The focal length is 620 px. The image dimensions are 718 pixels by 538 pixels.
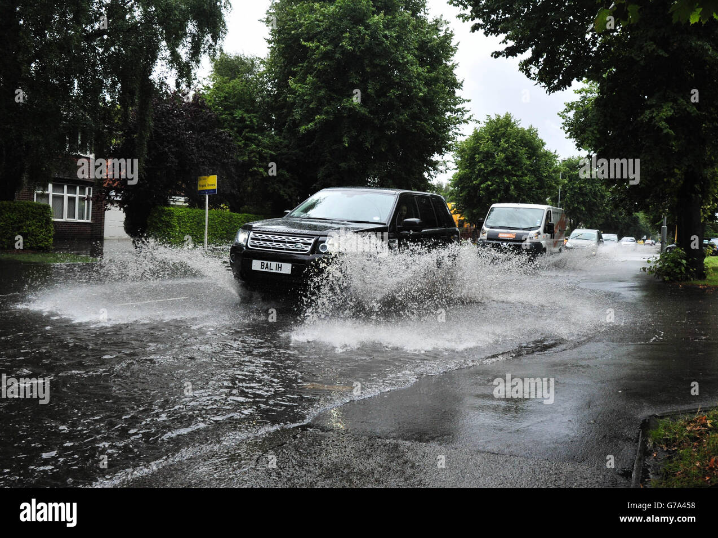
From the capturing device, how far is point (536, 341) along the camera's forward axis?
772cm

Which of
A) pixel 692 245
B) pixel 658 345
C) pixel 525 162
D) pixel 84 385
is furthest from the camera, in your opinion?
pixel 525 162

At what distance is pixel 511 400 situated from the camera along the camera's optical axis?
4.96 metres

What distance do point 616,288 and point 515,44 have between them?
23.1ft

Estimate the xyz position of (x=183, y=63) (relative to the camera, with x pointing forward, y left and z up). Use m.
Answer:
(20.27, 5.75, 6.76)

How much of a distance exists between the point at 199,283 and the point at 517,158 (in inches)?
1707

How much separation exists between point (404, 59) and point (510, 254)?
13.4 meters

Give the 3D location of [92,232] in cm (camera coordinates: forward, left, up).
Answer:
(3572, 1545, 213)

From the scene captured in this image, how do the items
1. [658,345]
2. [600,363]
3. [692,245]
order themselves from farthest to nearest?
[692,245] > [658,345] > [600,363]

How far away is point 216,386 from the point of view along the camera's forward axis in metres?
5.14

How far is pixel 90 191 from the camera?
34.3 metres

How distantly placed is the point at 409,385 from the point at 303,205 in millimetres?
6017

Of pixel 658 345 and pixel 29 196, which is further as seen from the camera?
pixel 29 196

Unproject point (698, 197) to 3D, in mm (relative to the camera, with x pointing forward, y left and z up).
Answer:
(17960, -9864, 2068)

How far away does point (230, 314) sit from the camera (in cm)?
889

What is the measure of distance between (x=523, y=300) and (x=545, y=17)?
26.2ft

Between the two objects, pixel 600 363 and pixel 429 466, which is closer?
pixel 429 466

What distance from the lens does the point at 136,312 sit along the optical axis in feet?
28.8

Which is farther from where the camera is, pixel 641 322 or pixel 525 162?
pixel 525 162

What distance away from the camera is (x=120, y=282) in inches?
505

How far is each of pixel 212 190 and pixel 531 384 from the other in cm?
1925

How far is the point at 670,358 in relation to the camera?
22.4ft
